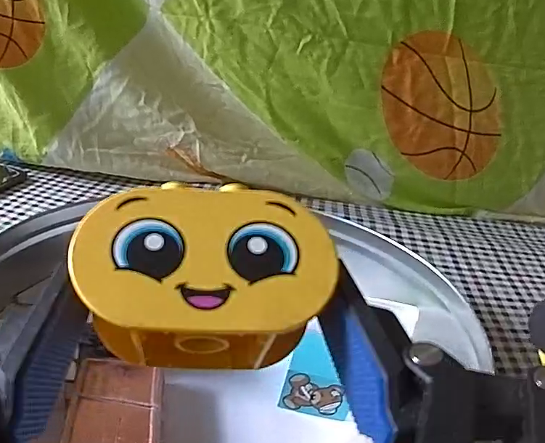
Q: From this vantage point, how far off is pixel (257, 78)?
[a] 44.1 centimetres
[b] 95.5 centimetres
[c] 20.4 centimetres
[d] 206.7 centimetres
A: [a] 44.1 centimetres
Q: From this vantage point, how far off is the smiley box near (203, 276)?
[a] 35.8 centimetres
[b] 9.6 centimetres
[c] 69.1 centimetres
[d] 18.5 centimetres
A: [b] 9.6 centimetres
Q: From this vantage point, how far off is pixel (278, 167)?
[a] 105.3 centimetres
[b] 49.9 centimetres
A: [b] 49.9 centimetres
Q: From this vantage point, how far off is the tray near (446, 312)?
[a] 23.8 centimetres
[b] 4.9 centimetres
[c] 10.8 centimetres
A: [a] 23.8 centimetres
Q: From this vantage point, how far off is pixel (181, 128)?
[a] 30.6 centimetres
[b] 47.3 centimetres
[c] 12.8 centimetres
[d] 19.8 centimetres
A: [b] 47.3 centimetres
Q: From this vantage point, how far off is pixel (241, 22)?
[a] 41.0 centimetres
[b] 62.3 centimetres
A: [a] 41.0 centimetres
